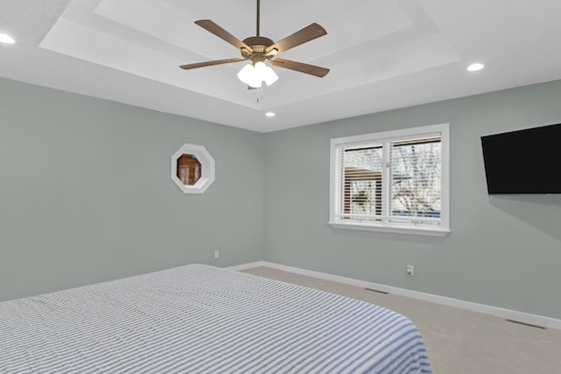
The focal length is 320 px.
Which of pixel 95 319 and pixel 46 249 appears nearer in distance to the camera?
pixel 95 319

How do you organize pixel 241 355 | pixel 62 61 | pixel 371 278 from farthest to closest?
pixel 371 278, pixel 62 61, pixel 241 355

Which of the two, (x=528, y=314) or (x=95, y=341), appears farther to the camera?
(x=528, y=314)

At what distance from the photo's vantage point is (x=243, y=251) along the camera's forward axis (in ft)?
17.4

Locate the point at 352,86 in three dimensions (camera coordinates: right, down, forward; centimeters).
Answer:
(76, -105, 341)

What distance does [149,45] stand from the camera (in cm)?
315

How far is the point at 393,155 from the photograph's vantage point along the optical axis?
4.22 m

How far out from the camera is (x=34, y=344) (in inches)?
49.5

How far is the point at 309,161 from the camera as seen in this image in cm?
506

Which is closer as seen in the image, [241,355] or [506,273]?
[241,355]

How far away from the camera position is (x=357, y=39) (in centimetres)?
305

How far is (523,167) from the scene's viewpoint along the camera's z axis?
3.09 metres

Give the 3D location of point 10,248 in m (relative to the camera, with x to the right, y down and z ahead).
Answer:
(-2.67, 0.61, 3.21)

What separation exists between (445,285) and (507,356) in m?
1.25

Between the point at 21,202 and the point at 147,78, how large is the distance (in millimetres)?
1787

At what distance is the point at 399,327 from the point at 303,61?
282cm

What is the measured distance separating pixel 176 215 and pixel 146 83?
6.10 ft

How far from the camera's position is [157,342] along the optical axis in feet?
4.20

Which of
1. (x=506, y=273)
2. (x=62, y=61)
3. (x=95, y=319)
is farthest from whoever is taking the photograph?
(x=506, y=273)

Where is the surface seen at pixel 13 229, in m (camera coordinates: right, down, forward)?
(-2.65, 0.42, 3.23)

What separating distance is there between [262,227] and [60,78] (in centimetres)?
352

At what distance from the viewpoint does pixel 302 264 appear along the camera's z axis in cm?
507

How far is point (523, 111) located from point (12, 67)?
4.89 meters
